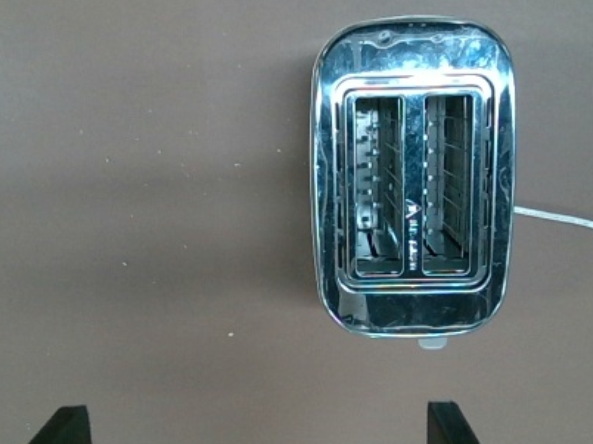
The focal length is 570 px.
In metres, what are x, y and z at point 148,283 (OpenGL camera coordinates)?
(-0.167, -0.069, -0.645)

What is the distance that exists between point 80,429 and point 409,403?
555 millimetres

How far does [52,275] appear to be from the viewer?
2.131 feet

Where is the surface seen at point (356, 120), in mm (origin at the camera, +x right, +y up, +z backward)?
(46, 79, -441)

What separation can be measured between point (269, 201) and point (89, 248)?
21.1 centimetres

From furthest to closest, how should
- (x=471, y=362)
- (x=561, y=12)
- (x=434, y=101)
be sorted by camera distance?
1. (x=471, y=362)
2. (x=561, y=12)
3. (x=434, y=101)

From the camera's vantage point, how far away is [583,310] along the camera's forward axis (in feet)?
2.052

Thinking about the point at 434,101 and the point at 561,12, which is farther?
the point at 561,12

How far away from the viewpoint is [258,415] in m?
0.671

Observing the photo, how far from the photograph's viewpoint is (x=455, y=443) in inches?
5.01

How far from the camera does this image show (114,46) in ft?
1.953

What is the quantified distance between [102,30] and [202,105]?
0.430 ft

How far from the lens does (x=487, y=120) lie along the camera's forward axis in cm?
42.1

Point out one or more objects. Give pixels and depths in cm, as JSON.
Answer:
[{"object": "toaster", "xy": [412, 179], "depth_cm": 44.3}]

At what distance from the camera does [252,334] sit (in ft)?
2.136

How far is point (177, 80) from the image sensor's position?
59.8cm

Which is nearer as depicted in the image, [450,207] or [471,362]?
[450,207]

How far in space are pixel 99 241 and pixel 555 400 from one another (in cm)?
54.4
